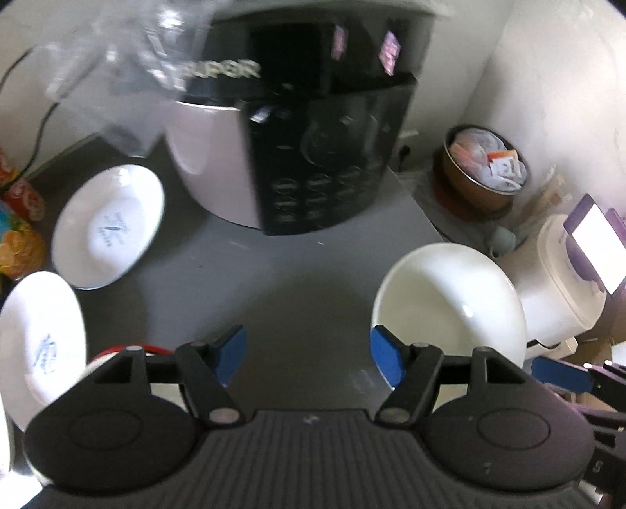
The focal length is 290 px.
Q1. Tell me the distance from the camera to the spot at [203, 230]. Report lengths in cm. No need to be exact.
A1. 32

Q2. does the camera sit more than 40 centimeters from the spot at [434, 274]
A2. no

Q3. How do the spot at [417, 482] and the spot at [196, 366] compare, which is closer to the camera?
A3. spot at [417, 482]

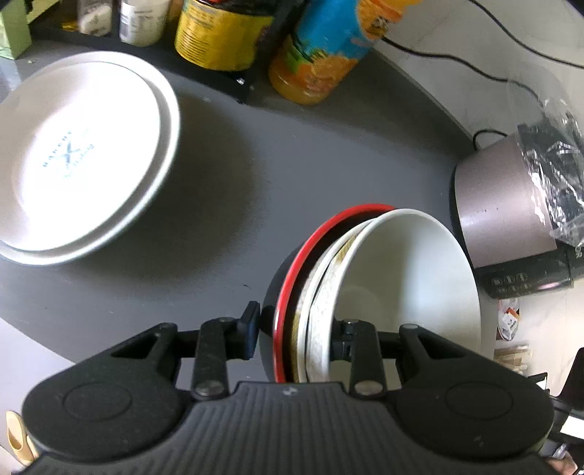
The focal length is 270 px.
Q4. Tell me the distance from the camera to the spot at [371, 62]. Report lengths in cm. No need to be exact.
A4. 36

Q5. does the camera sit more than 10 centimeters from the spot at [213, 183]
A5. yes

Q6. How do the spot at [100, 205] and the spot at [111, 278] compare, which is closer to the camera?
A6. spot at [100, 205]

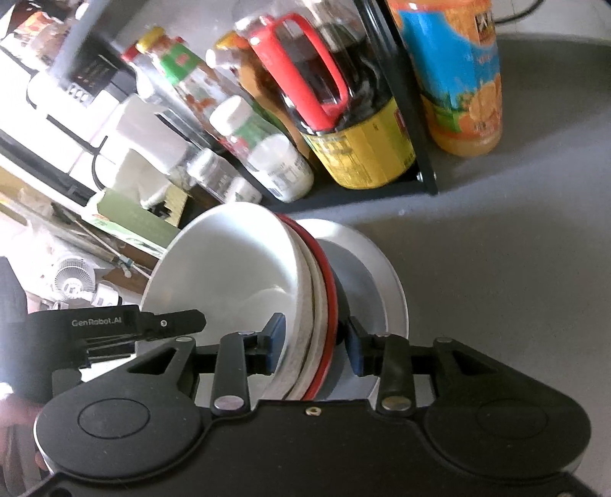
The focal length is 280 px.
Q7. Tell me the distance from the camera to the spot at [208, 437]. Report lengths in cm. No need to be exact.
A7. 4

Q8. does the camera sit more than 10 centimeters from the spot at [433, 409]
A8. no

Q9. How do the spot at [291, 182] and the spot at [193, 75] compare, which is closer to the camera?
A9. spot at [193, 75]

